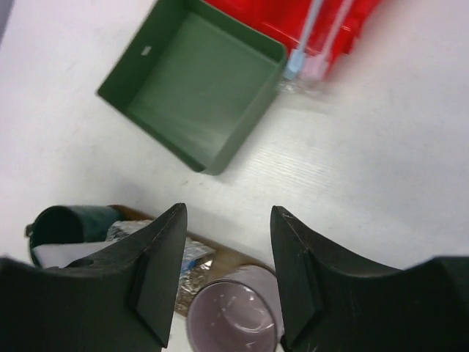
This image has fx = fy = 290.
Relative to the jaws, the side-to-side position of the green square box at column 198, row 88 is 4.8 cm to the left.
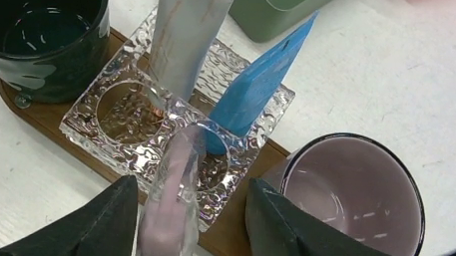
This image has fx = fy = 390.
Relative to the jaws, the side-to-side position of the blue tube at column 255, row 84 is 2.8 cm to the right.
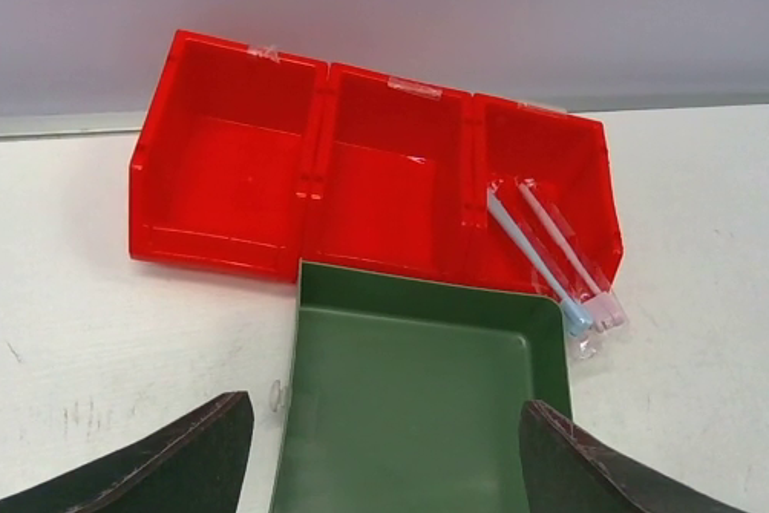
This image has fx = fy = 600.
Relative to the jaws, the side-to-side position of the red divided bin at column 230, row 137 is 14.9 cm to the left.
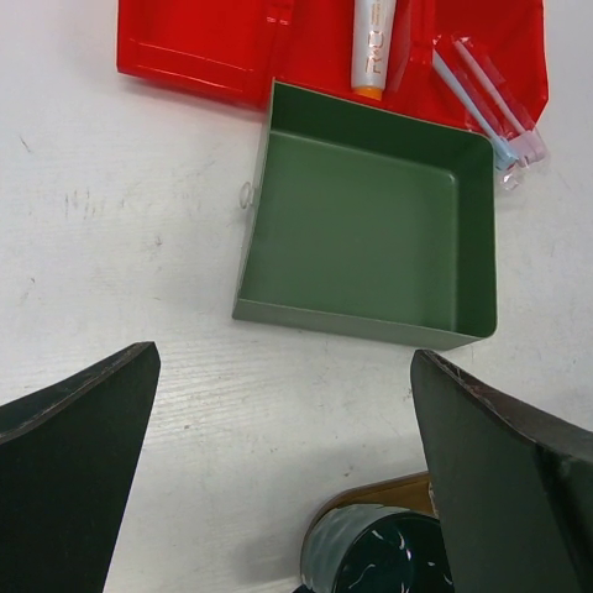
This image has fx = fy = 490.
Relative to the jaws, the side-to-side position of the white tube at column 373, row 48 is 6.5 cm to the right.
